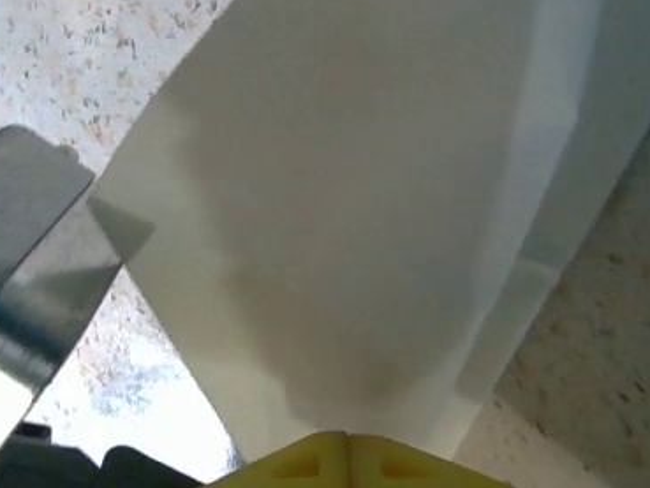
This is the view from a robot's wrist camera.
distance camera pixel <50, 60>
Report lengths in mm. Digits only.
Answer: 176
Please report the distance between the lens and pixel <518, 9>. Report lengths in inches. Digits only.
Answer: 3.5
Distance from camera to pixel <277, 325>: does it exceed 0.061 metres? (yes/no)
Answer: Yes.
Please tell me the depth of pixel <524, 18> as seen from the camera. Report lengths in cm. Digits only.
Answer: 8.8
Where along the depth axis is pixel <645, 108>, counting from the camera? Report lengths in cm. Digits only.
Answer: 8.1
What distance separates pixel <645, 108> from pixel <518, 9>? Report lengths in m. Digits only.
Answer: 0.021
